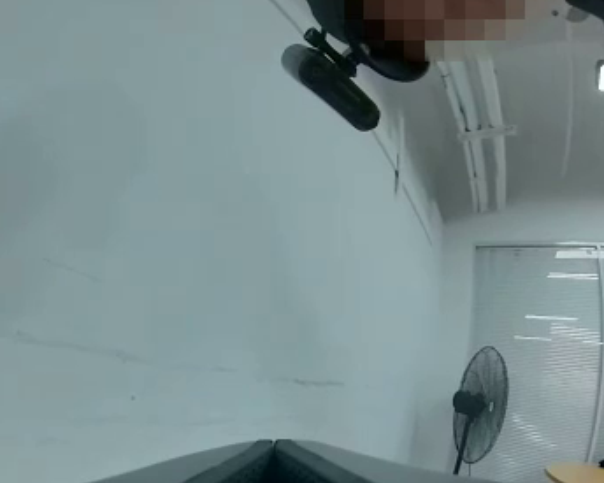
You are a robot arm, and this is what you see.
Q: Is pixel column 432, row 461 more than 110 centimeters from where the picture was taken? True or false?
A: True.
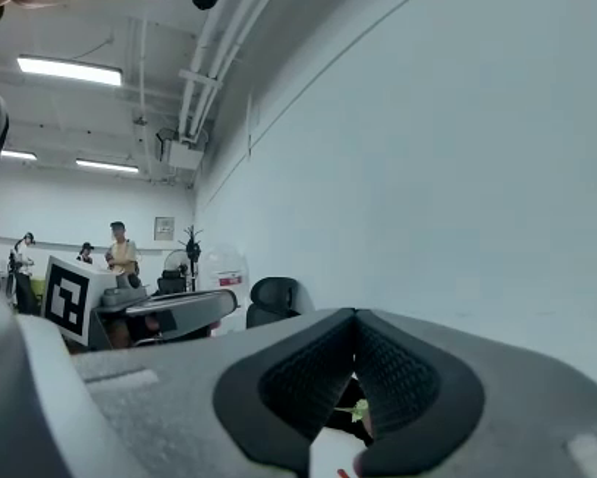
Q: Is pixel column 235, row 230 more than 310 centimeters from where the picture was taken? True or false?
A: False.
